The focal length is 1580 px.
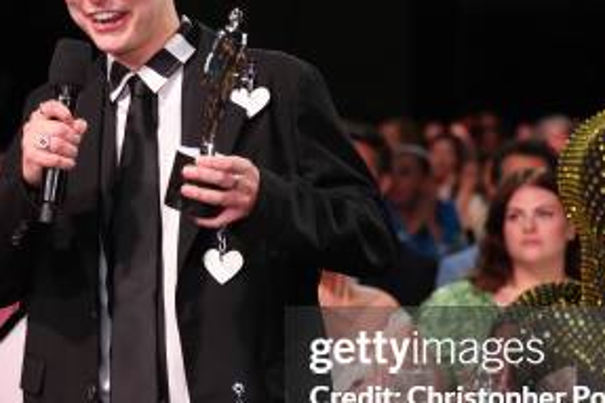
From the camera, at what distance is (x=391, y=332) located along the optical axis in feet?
13.2

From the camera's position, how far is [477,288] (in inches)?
194

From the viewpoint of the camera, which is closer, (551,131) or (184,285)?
(184,285)

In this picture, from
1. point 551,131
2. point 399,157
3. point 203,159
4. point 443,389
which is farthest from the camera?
point 551,131

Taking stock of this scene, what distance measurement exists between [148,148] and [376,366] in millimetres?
1384

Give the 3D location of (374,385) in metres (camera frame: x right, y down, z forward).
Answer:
(0.16, 0.42, 3.66)

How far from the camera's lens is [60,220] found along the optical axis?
2267 mm

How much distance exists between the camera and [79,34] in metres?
10.9

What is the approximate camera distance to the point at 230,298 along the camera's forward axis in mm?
2212

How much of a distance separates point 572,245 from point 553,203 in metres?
0.26

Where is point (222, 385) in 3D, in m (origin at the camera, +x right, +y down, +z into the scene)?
(-0.11, 0.25, 2.18)

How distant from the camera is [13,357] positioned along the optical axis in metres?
3.71

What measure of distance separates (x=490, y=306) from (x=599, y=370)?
2878 millimetres

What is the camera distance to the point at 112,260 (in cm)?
226

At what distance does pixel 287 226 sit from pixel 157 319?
24 cm

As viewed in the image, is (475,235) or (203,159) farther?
(475,235)

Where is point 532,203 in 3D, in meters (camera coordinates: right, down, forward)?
(0.67, 0.01, 4.71)

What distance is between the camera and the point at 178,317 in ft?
7.25

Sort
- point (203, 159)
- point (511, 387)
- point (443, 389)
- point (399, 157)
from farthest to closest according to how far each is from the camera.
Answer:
point (399, 157)
point (443, 389)
point (511, 387)
point (203, 159)

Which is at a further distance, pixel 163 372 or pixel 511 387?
pixel 511 387

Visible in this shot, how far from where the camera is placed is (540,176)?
16.0ft

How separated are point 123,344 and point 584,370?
2.29 feet

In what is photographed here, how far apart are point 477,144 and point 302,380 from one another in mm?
11024
